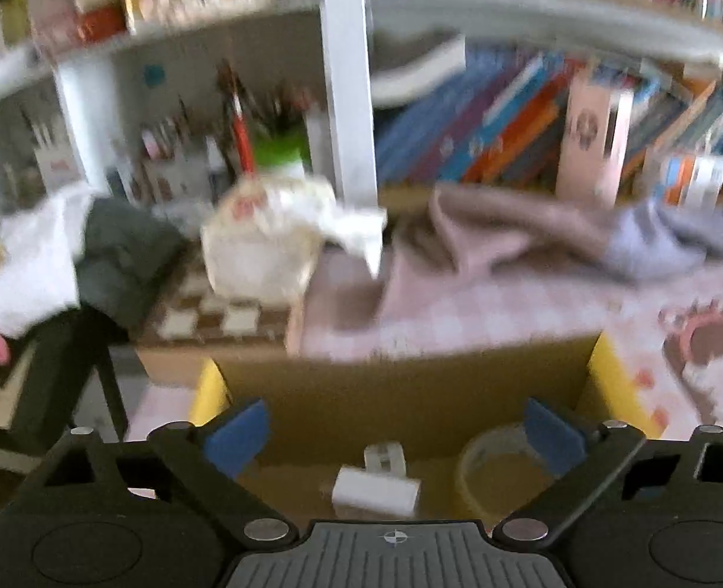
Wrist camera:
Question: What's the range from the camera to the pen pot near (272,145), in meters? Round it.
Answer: 0.61 m

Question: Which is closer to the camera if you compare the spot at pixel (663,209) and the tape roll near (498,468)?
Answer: The tape roll near (498,468)

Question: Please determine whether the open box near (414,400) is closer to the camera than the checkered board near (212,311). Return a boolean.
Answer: True

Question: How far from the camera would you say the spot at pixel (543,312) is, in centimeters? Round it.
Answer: 43 cm

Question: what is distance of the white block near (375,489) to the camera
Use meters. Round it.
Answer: 0.25 m

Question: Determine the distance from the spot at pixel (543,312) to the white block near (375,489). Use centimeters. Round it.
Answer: 27 cm

